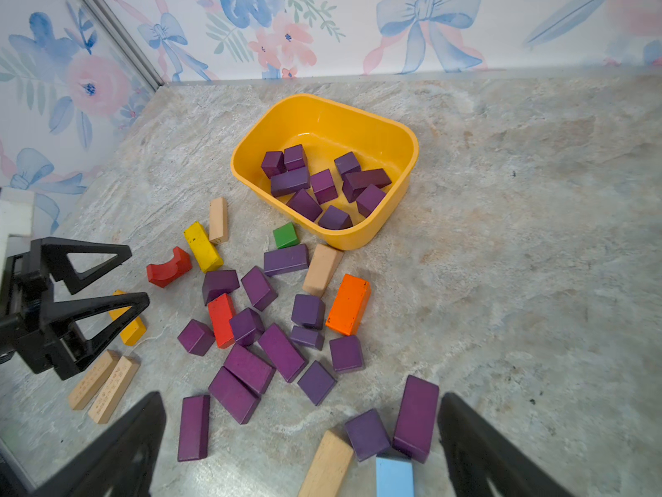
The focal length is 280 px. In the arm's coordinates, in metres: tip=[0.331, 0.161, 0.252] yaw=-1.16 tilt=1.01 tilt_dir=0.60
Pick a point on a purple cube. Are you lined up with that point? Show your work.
Purple cube: at (368, 435)
Spot straight below the gripper: (372, 416)
Gap right in the image ≈ -0.005 m
Gap up in the image ≈ -0.015 m
Image right, in the arm's axes = (cos(yaw), sin(yaw)) = (cos(-1.16), sin(-1.16)) = (0.399, -0.917)
Image up, in the arm's axes = (-sin(yaw), cos(yaw)) = (0.917, 0.399)
Move = gap right * image right + gap up * image up = -0.005 * (0.399, -0.917) + (-0.015) * (0.917, 0.399) = (-0.016, -0.001) m
Target = tip + move = (0.331, 0.161) + (-0.016, -0.001) = (0.315, 0.160) m
Length of the move = sqrt((-0.016)^2 + (-0.001)^2) = 0.016 m
Lined up (within 0.02 m)? 0.016 < 0.02, so yes
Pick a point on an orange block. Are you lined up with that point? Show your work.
Orange block: at (348, 307)
Spot straight below the gripper: (372, 416)
Gap right in the image ≈ -0.015 m
Gap up in the image ≈ 0.100 m
Image right, in the arm's axes = (cos(yaw), sin(yaw)) = (cos(-1.16), sin(-1.16)) = (0.399, -0.917)
Image up, in the arm's axes = (-sin(yaw), cos(yaw)) = (0.917, 0.399)
Move = gap right * image right + gap up * image up = -0.015 * (0.399, -0.917) + 0.100 * (0.917, 0.399) = (0.086, 0.054) m
Target = tip + move = (0.331, 0.161) + (0.086, 0.054) = (0.417, 0.215) m
Length of the move = sqrt(0.086^2 + 0.054^2) = 0.102 m
Lined up (within 0.02 m)? 0.102 >= 0.02, so no
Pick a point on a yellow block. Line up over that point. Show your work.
Yellow block: at (202, 247)
Spot straight below the gripper: (372, 416)
Gap right in the image ≈ -0.243 m
Gap up in the image ≈ 0.217 m
Image right, in the arm's axes = (cos(yaw), sin(yaw)) = (cos(-1.16), sin(-1.16)) = (0.399, -0.917)
Image up, in the arm's axes = (-sin(yaw), cos(yaw)) = (0.917, 0.399)
Move = gap right * image right + gap up * image up = -0.243 * (0.399, -0.917) + 0.217 * (0.917, 0.399) = (0.102, 0.309) m
Target = tip + move = (0.331, 0.161) + (0.102, 0.309) = (0.433, 0.470) m
Length of the move = sqrt(0.102^2 + 0.309^2) = 0.325 m
Already lined up (within 0.02 m)? 0.325 >= 0.02, so no
